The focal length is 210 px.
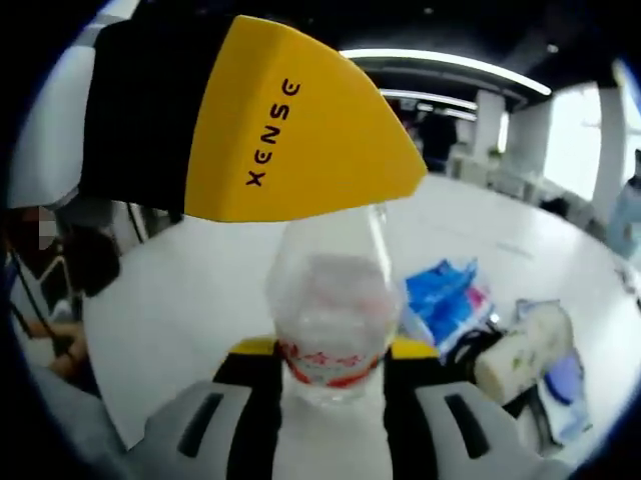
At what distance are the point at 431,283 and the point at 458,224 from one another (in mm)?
257

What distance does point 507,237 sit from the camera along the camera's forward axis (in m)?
0.374

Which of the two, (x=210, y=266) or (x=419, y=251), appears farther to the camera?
(x=419, y=251)

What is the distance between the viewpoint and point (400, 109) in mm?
2594

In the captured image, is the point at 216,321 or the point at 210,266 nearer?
the point at 216,321

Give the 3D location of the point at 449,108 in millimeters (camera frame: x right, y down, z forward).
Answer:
(2963, -3364, 3875)

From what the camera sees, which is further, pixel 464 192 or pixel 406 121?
pixel 406 121

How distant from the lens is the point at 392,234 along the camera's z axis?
0.365 m

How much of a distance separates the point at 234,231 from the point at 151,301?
0.201 meters

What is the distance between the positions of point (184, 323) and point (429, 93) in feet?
19.288

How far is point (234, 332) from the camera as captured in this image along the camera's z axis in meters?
0.186

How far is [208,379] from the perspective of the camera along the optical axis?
0.136 metres

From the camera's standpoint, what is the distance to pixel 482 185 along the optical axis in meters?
2.325

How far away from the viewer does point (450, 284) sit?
8.10 inches

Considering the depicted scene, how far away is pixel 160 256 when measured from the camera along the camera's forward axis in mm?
287

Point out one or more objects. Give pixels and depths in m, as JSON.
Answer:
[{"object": "bottle", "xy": [331, 330], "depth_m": 0.073}]

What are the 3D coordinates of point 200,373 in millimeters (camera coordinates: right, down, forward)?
(-116, 117, 139)

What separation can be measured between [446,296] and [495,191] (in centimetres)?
309.3
